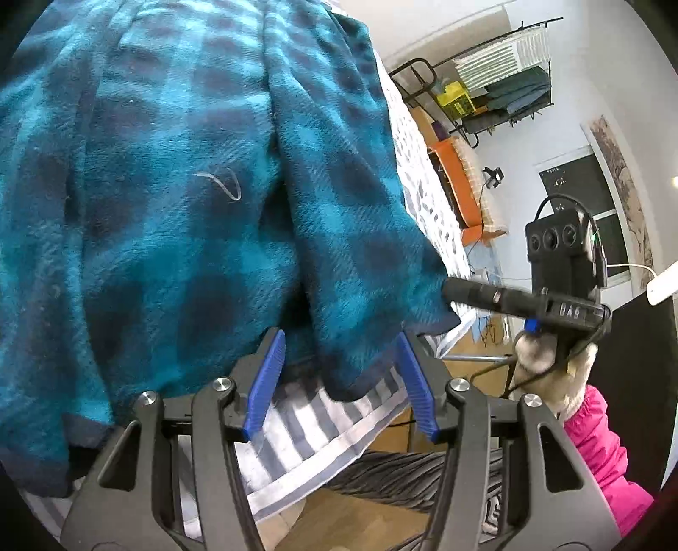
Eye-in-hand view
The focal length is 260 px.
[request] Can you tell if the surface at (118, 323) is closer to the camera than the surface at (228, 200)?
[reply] Yes.
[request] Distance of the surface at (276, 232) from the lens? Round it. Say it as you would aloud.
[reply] Thirteen centimetres.
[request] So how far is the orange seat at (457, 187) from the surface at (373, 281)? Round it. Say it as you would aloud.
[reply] One hundred eighty-nine centimetres.
